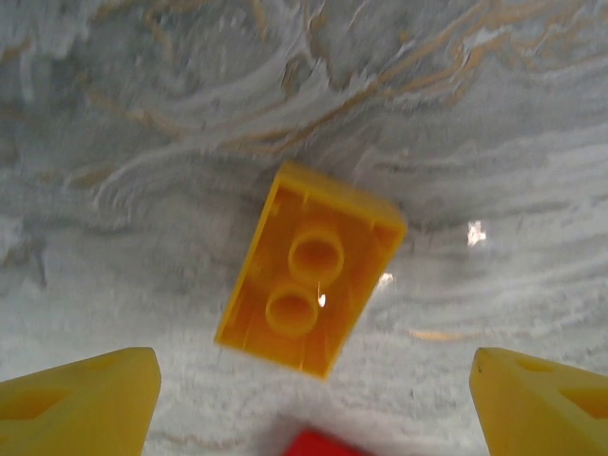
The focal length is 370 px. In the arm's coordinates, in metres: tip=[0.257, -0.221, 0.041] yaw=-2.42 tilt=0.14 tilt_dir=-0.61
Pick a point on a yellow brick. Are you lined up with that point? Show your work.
Yellow brick: at (309, 281)
Going straight down, the gripper lands at: (314, 357)
Offset right in the image: about -0.001 m
Offset up in the image: about 0.021 m
Image right, in the arm's axes = (cos(yaw), sin(yaw)) = (cos(-2.42), sin(-2.42)) = (-0.751, -0.661)
Image up, in the arm's axes = (-sin(yaw), cos(yaw)) = (0.661, -0.751)
Move = offset right * image right + offset up * image up = -0.001 * (-0.751, -0.661) + 0.021 * (0.661, -0.751) = (0.015, -0.015) m
New position = tip + move = (0.257, -0.221) + (0.015, -0.015) = (0.272, -0.236) m
Length of the move = sqrt(0.015^2 + (-0.015)^2) = 0.021 m
Lined up (within 0.02 m)? 0.021 >= 0.02, so no
